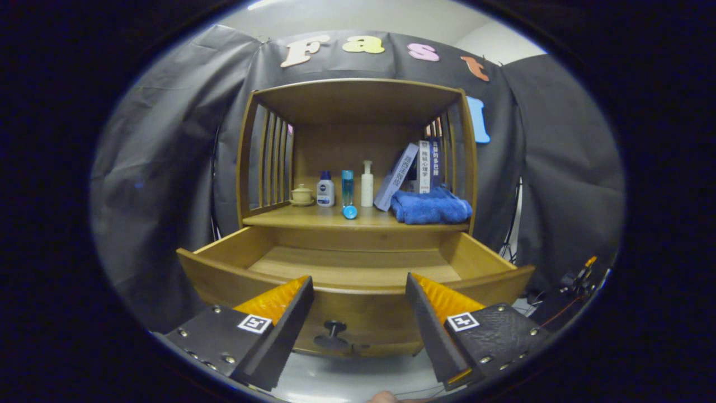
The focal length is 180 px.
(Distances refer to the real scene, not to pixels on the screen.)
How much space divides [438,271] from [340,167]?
563mm

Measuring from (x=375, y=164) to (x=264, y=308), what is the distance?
0.694m

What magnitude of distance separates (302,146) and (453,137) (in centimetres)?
59.2

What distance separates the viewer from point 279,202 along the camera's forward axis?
62.6 centimetres

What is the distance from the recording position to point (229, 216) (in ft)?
2.231

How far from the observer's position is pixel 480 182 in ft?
2.460

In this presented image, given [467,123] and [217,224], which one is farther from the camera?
[217,224]

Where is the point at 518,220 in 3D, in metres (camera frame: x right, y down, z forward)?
(1.051, 0.088, 0.894)

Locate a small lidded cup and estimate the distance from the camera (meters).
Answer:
(301, 194), 0.630 meters

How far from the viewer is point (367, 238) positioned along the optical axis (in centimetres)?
50.7

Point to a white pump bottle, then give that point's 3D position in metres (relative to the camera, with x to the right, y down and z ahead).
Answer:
(366, 184), at (0.016, -0.102, 0.661)

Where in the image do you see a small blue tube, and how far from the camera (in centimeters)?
(347, 196), 65.6 centimeters

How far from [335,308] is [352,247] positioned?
0.357m

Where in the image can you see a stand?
(575,279)

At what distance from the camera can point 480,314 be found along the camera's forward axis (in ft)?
0.213

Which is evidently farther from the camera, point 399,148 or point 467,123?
point 399,148

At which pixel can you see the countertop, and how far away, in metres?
[313, 220], 0.416 metres

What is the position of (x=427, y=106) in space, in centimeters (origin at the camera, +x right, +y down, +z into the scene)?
(20.5, -36.7, 46.4)

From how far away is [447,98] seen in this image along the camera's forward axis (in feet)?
1.258

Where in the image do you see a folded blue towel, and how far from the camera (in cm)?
(429, 206), 36.2 cm

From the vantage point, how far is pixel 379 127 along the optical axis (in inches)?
27.15

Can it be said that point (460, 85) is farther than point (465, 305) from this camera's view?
Yes

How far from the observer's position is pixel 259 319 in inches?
2.60
